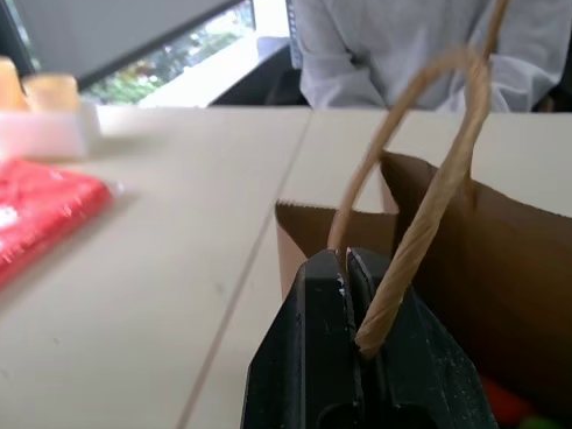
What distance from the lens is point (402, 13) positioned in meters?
0.77

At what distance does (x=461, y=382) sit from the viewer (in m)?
0.06

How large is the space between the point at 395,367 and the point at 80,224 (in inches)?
18.12

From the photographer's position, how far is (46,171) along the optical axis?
515mm

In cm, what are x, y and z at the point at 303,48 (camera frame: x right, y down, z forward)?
(3.4, -31.2, 87.6)

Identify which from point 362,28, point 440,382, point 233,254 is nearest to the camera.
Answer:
point 440,382

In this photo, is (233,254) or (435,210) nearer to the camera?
(435,210)

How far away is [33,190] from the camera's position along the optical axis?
0.48 m

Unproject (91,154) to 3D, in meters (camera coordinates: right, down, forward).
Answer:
(-0.242, -0.075, 0.580)

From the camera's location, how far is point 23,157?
1.808 feet

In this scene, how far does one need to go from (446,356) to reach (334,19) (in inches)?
33.20

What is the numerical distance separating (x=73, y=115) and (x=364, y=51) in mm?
546

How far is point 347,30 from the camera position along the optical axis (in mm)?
834

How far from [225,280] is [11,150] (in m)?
0.34

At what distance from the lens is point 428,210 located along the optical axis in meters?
0.07

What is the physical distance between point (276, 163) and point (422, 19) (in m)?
0.41

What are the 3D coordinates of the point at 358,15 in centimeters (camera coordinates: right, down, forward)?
(12.5, -34.3, 80.3)

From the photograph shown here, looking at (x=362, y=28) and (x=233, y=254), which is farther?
(x=362, y=28)

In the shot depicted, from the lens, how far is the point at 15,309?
15.06 inches

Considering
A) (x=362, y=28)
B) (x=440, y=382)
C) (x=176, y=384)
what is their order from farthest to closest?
(x=362, y=28)
(x=176, y=384)
(x=440, y=382)

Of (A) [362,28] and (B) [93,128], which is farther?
(A) [362,28]

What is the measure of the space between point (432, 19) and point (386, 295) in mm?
800

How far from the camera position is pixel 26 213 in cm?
44.9
